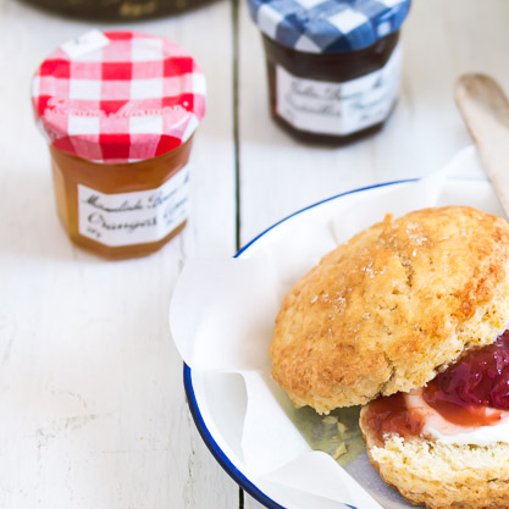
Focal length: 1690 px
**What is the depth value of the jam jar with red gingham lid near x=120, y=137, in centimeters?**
42.3cm

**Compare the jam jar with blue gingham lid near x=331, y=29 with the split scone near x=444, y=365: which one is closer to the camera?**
the split scone

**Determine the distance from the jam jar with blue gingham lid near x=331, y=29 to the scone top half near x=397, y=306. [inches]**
3.7in

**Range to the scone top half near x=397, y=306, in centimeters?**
39.0cm

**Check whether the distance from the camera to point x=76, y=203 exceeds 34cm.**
yes

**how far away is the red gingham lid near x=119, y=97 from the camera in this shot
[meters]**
0.436m

